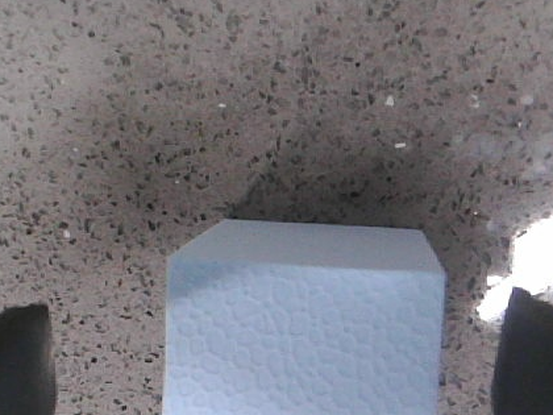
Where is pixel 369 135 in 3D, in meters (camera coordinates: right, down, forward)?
(0.027, -0.021, 0.191)

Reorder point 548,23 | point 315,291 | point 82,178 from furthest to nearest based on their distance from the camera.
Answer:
1. point 82,178
2. point 548,23
3. point 315,291

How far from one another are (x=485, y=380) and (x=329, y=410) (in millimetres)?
76

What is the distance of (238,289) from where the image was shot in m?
0.14

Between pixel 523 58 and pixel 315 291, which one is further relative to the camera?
pixel 523 58

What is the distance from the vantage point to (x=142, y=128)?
0.20m

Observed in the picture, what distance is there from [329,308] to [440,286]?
2.3 centimetres

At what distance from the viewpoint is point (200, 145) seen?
0.649 feet

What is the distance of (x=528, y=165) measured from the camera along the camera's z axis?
7.29 inches

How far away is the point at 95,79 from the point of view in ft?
0.66

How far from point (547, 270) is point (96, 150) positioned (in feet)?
0.46

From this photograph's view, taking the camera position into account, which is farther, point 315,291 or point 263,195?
point 263,195

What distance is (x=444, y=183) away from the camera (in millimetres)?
189

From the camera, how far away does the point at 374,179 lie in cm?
19.1

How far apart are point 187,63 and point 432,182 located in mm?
82

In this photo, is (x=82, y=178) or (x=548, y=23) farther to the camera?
(x=82, y=178)

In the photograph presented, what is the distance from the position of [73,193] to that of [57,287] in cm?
3.1

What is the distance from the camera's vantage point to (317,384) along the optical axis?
5.37 inches

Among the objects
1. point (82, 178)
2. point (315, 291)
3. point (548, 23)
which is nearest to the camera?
point (315, 291)

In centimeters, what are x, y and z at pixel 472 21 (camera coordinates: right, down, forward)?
(5.6, -5.3, 18.4)

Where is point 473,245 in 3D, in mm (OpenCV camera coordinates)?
(57, 11, 189)

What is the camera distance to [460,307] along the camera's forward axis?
19.2 cm
